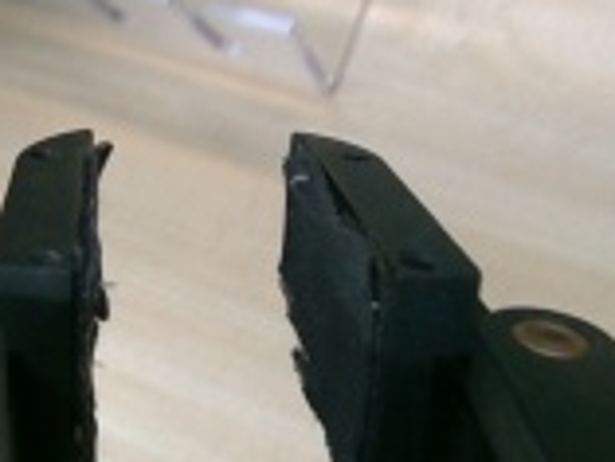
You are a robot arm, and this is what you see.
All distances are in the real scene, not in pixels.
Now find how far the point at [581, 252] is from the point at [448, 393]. Straight line: 20.3 cm.
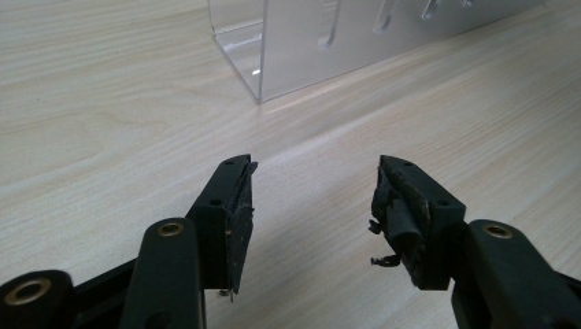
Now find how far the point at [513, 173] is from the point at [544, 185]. Straight line: 1.8 cm.
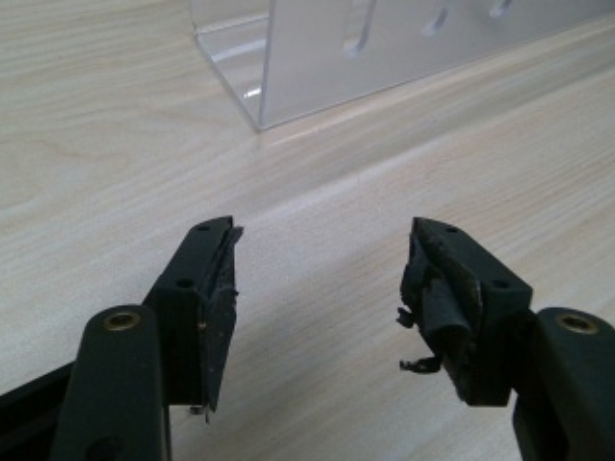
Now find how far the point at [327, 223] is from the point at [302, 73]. Straight line: 5.7 cm.
